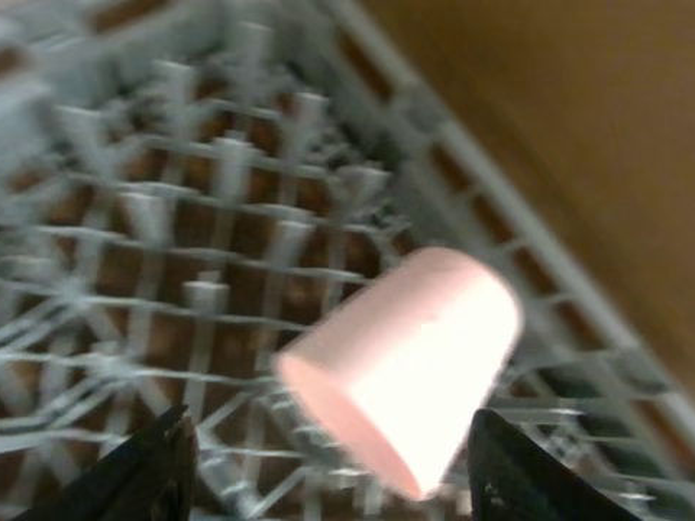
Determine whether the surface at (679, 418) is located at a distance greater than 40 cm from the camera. no
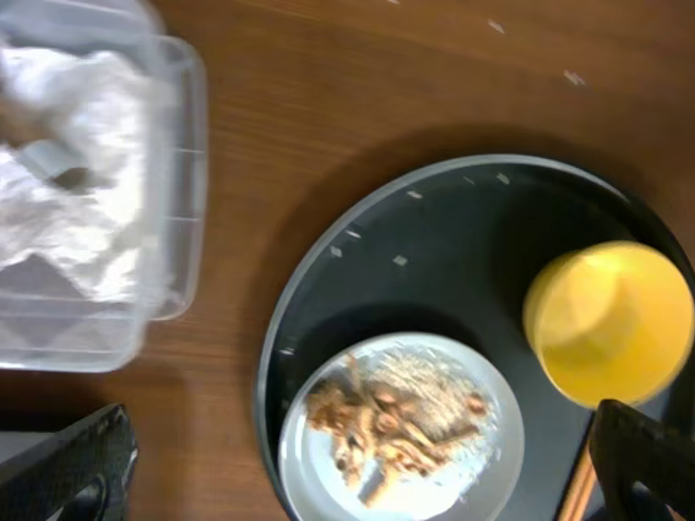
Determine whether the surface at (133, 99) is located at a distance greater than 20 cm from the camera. yes
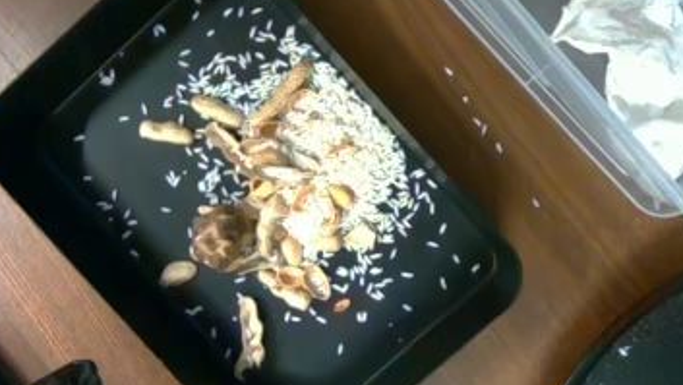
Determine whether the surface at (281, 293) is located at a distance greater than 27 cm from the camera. yes
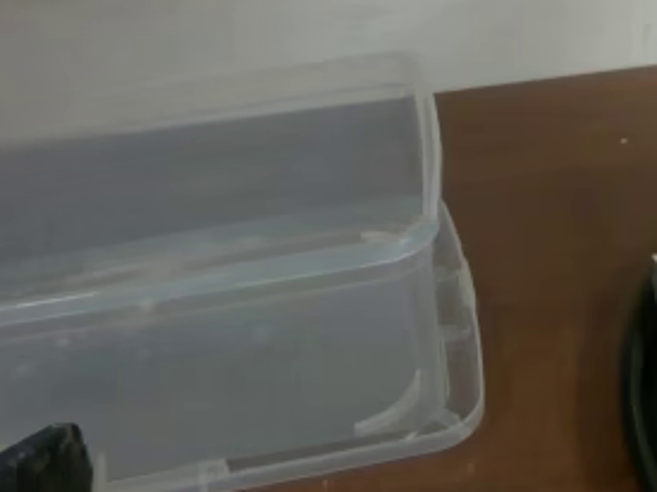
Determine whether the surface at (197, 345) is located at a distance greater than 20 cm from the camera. yes
